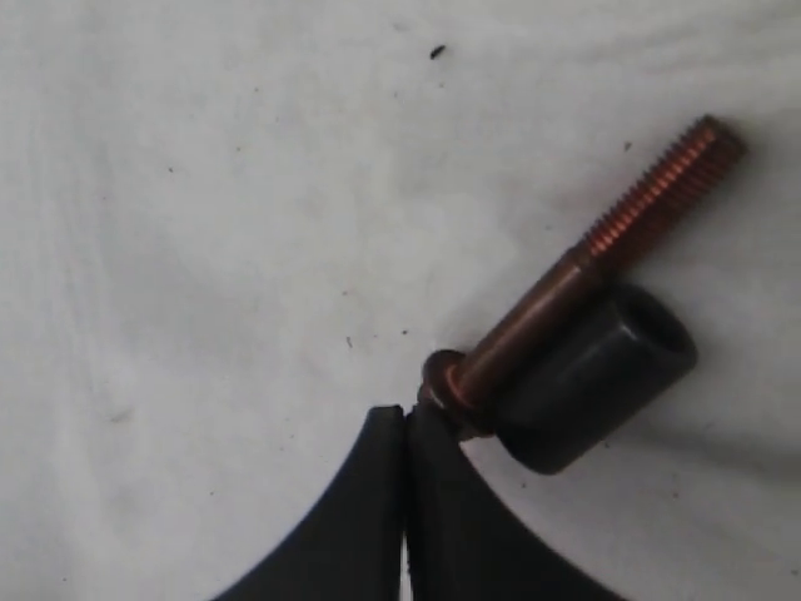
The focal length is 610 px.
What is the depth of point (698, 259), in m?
0.097
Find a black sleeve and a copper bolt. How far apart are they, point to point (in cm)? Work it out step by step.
Black sleeve: pixel (590, 400), depth ≈ 10.3 cm
Copper bolt: pixel (551, 292), depth ≈ 10.6 cm
Offset in the image plane ≈ 1.9 cm
Depth offset = 10.6 - 10.3 = 0.3 cm
Distance = √(offset in the image plane² + depth offset²) = √(1.9² + 0.3²) = 1.9 cm
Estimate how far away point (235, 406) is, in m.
0.166
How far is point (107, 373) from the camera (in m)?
0.191
